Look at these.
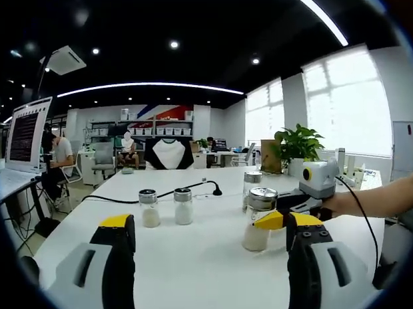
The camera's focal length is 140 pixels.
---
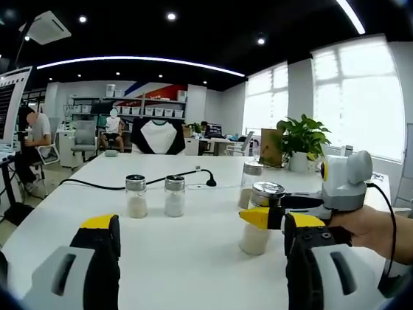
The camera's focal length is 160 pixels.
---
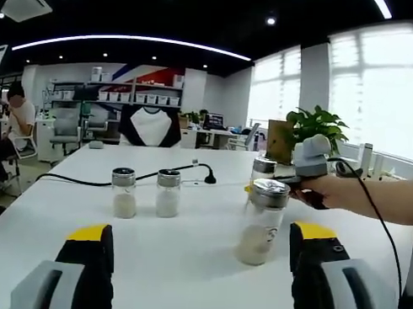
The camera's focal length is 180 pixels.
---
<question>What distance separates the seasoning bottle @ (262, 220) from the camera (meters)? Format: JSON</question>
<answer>{"result_m": 0.20}</answer>
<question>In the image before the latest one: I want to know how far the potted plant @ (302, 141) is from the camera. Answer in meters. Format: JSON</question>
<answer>{"result_m": 0.80}</answer>
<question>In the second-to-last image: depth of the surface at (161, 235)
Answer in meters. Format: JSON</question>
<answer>{"result_m": 0.25}</answer>
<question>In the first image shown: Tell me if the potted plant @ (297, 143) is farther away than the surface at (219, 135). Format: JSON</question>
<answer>{"result": false}</answer>
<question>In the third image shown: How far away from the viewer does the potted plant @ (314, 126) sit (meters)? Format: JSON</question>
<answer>{"result_m": 0.80}</answer>
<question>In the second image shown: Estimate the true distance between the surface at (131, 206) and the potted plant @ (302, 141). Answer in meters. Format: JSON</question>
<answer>{"result_m": 0.91}</answer>
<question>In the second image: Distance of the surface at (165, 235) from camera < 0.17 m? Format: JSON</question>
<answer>{"result": false}</answer>
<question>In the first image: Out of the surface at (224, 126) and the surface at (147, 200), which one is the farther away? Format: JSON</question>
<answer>{"result": "surface at (224, 126)"}</answer>
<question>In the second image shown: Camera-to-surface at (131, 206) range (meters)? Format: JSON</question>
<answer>{"result_m": 0.29}</answer>
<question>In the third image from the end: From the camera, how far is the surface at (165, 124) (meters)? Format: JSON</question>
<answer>{"result_m": 4.82}</answer>
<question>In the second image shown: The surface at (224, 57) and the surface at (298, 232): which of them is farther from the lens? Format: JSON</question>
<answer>{"result": "surface at (224, 57)"}</answer>
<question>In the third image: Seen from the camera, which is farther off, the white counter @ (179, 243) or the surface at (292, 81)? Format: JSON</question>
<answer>{"result": "surface at (292, 81)"}</answer>
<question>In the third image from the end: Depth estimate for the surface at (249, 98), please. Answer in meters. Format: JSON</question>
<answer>{"result_m": 3.95}</answer>
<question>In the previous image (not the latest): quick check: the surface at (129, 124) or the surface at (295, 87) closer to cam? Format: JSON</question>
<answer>{"result": "surface at (295, 87)"}</answer>
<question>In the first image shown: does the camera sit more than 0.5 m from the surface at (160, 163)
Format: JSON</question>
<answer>{"result": true}</answer>
